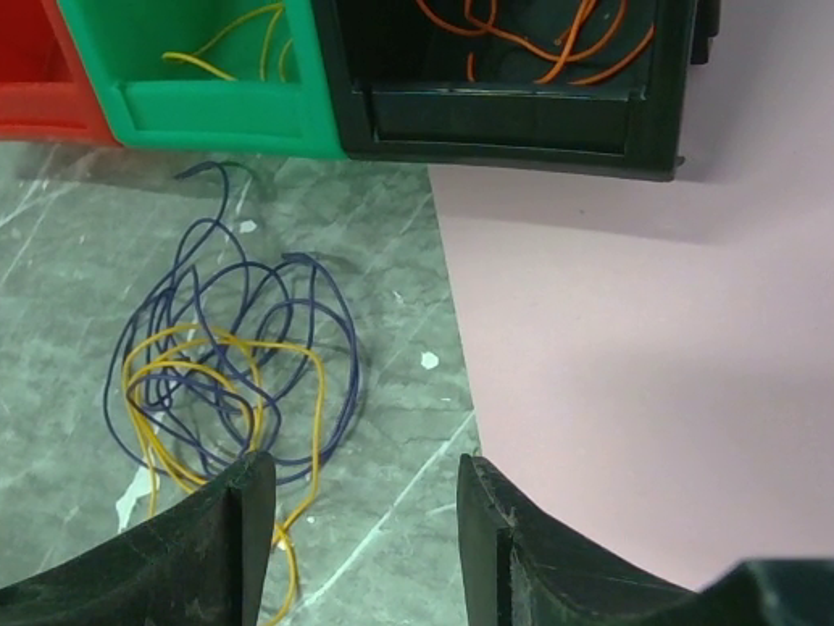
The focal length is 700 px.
Horizontal side of the green bin at pixel [171, 105] where the fingertips appear: right
The green bin at pixel [171, 105], when compared with the black bin at pixel [420, 113] in the photo, sits on the left.
